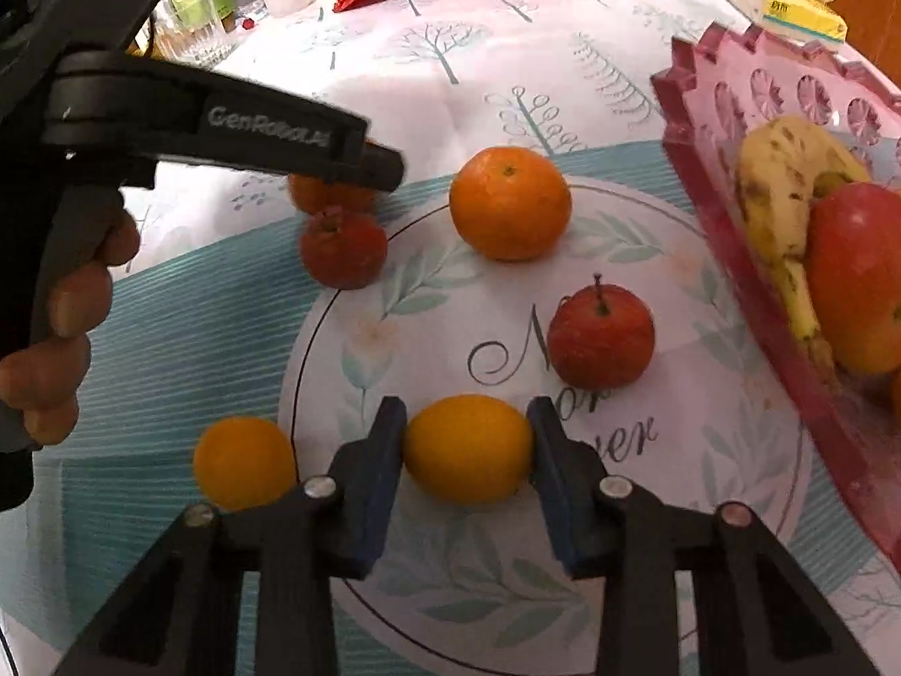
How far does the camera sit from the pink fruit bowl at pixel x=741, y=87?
Measured from the camera, the pink fruit bowl at pixel x=741, y=87 is 14.3 cm away.
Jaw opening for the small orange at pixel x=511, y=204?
The real-world width of the small orange at pixel x=511, y=204 is close to 4.5 cm.
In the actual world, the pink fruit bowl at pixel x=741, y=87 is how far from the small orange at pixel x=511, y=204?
Going straight from the pink fruit bowl at pixel x=741, y=87 to the small orange at pixel x=511, y=204 covers 13.1 cm.
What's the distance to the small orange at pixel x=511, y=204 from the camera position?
The small orange at pixel x=511, y=204 lies at roughly 13.9 cm from the camera.
